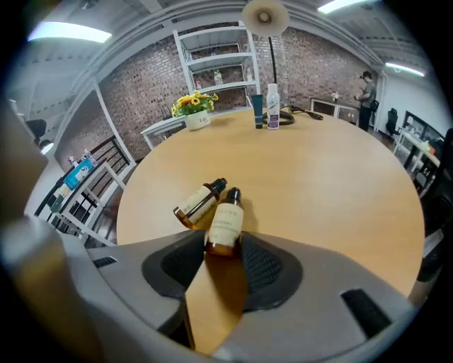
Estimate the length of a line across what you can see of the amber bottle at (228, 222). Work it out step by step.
Physical size: about 3.1 cm
Endpoints: (214, 217), (242, 227)
Apparent size = sqrt((242 - 214)^2 + (227 - 217)^2) = 30 px
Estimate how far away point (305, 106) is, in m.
1.891
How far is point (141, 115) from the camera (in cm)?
184.3
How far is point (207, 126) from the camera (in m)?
0.506
